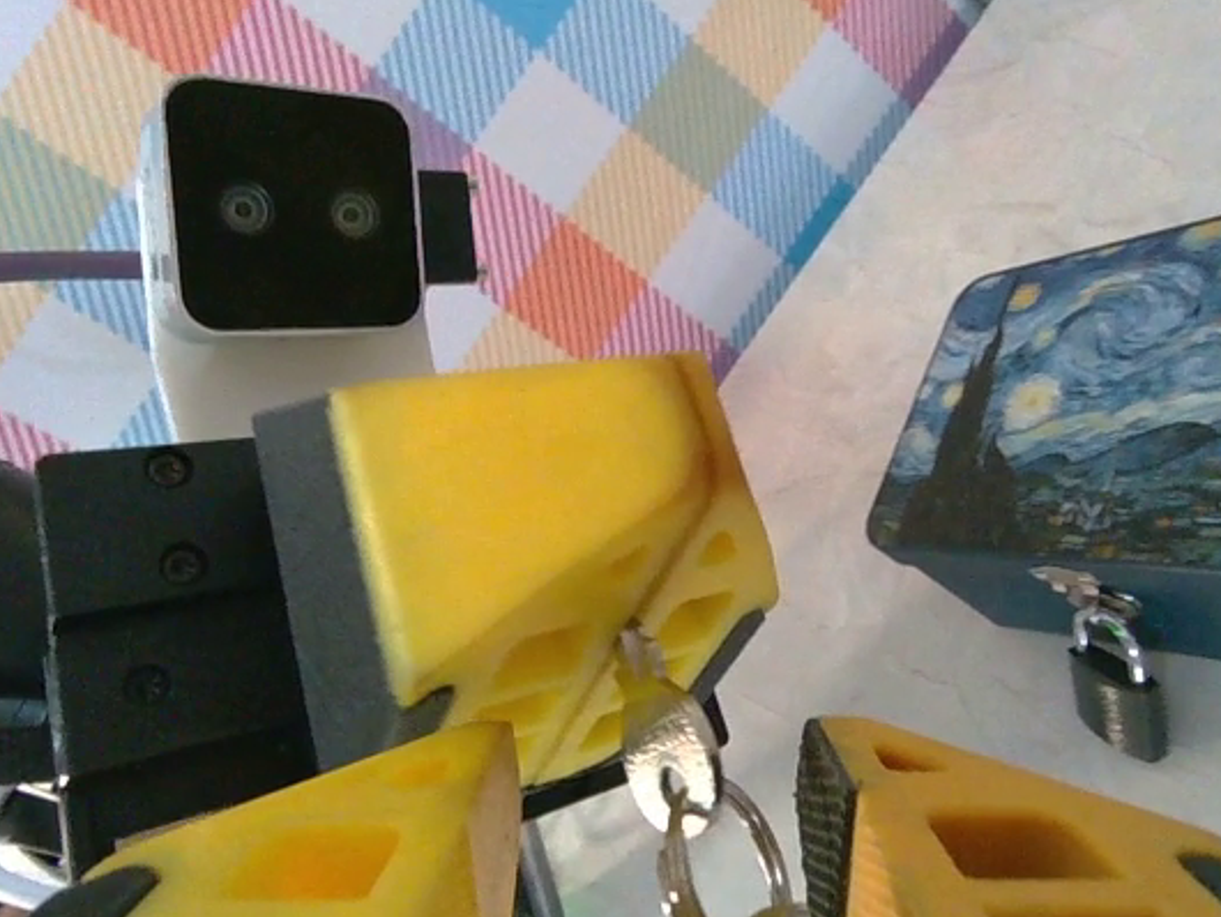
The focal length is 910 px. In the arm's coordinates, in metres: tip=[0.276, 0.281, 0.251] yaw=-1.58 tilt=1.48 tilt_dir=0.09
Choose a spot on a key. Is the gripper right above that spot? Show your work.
Key: pixel (655, 740)
Where the gripper would land: (660, 768)
Error right in the image: about -0.003 m
Error up in the image: about 0.006 m
Image right, in the arm's axes = (cos(yaw), sin(yaw)) = (cos(-1.58), sin(-1.58)) = (-0.009, -1.000)
Image up, in the arm's axes = (-sin(yaw), cos(yaw)) = (1.000, -0.009)
Move = error right * image right + error up * image up = -0.003 * (-0.009, -1.000) + 0.006 * (1.000, -0.009) = (0.006, 0.003) m
Target = tip + move = (0.276, 0.281) + (0.006, 0.003) = (0.282, 0.284) m
Length of the move = sqrt(0.006^2 + 0.003^2) = 0.007 m
Lined up (within 0.02 m)? 0.007 < 0.02, so yes
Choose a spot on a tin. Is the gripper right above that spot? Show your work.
Tin: pixel (1164, 425)
Where the gripper would land: (660, 768)
Error right in the image: about 0.050 m
Error up in the image: about 0.167 m
Image right, in the arm's axes = (cos(yaw), sin(yaw)) = (cos(-1.58), sin(-1.58)) = (-0.009, -1.000)
Image up, in the arm's axes = (-sin(yaw), cos(yaw)) = (1.000, -0.009)
Move = error right * image right + error up * image up = 0.050 * (-0.009, -1.000) + 0.167 * (1.000, -0.009) = (0.167, -0.052) m
Target = tip + move = (0.276, 0.281) + (0.167, -0.052) = (0.443, 0.229) m
Length of the move = sqrt(0.167^2 + (-0.052)^2) = 0.175 m
Lined up (within 0.02 m)? 0.175 >= 0.02, so no
